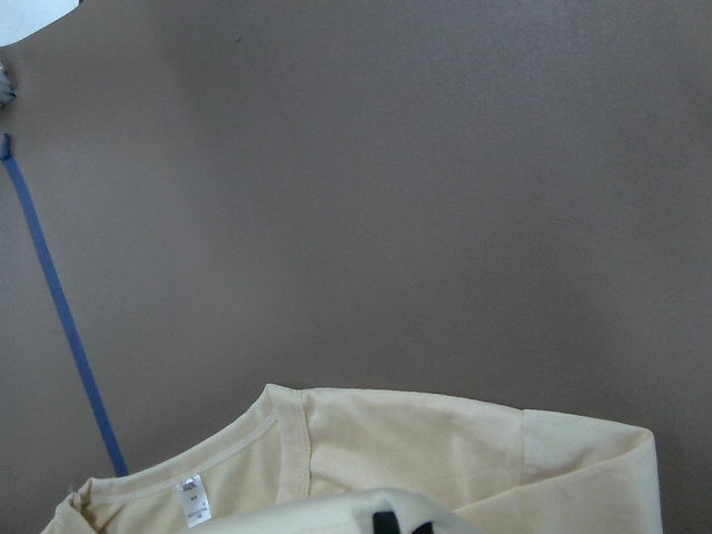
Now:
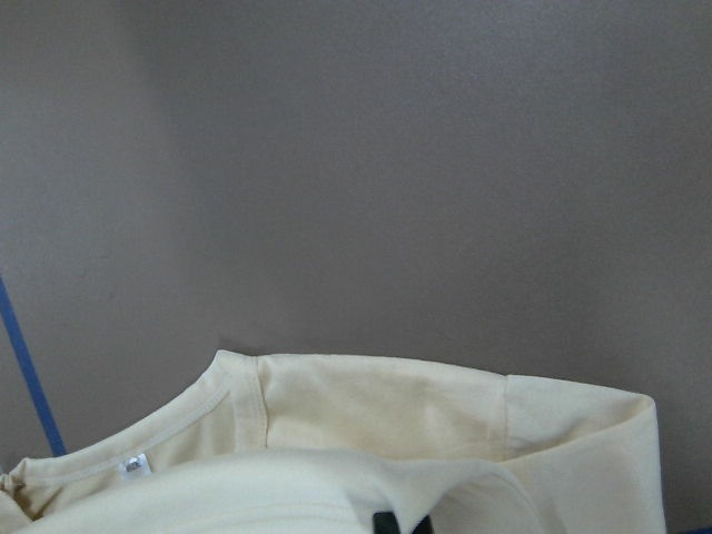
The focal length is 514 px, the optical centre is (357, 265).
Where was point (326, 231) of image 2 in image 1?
[363, 281]
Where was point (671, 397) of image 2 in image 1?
[668, 431]
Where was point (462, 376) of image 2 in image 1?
[484, 410]
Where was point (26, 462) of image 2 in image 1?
[91, 481]
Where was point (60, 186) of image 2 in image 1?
[126, 237]
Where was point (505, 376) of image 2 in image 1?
[522, 410]
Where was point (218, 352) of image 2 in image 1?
[267, 385]
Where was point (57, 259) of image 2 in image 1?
[122, 301]
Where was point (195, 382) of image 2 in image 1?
[246, 411]
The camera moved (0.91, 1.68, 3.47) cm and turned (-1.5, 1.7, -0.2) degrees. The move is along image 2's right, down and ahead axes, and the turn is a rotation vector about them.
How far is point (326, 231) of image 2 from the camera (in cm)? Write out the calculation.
Same point in image 1: (363, 281)
Lens distortion: small
Without the rotation = (363, 281) rotated by (1.5, -1.7, 0.2) degrees = (348, 268)
Parallax in y = 268 - 231 = 37 px
Pixels from centre = 268 - 265 = 3 px
Depth = (focal length × move down - pixels from centre × move ahead) / parallax = (514 × 1.68 - 3 × 3.47) / 37 = (863.52 - 10.41) / 37 = 853.11 / 37 = 23.1 cm
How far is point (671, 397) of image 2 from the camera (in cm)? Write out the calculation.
Same point in image 1: (668, 431)
Lens distortion: small
Without the rotation = (668, 431) rotated by (1.5, -1.7, 0.2) degrees = (645, 415)
Parallax in x = 645 - 671 = -26 px
Pixels from centre = 645 - 357 = 288 px
Depth = (focal length × move right - pixels from centre × move ahead) / parallax = (514 × 0.91 - 288 × 3.47) / (-26) = (467.74 - 999.36) / (-26) = -531.62 / (-26) = 20.4 cm
